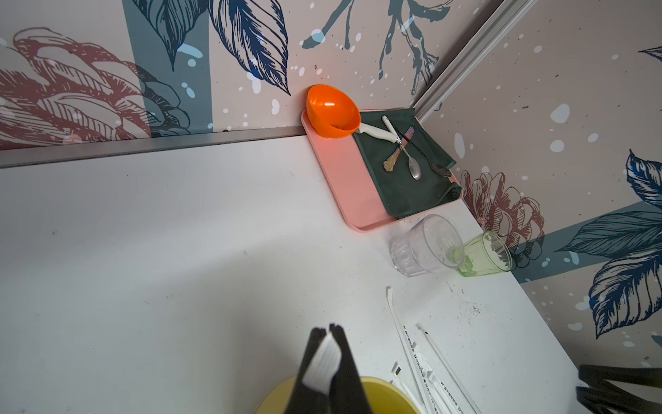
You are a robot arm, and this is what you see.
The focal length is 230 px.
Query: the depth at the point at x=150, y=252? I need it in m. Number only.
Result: 0.269
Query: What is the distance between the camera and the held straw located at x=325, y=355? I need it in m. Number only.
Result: 0.077
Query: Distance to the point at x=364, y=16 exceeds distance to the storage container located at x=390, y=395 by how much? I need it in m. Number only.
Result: 0.227
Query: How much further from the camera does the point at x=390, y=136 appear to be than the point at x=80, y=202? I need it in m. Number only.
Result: 0.303
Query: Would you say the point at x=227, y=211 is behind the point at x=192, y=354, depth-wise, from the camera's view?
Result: Yep
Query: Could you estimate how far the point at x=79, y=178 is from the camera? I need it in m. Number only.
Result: 0.270
